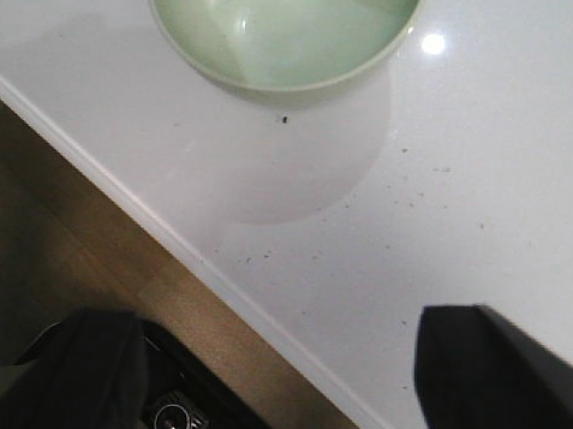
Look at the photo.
sensor-to-spot at pixel (12, 239) distance ... 1106 mm
the spot at pixel (332, 243) distance from viewpoint ... 304 mm
the spot at pixel (411, 302) depth (from camera) ... 294 mm
sensor-to-spot at pixel (380, 171) distance ... 313 mm
farther from camera (the spot at pixel (518, 279) vs the spot at pixel (118, 305)) ... The spot at pixel (118, 305)
depth to the spot at pixel (10, 13) ... 352 mm
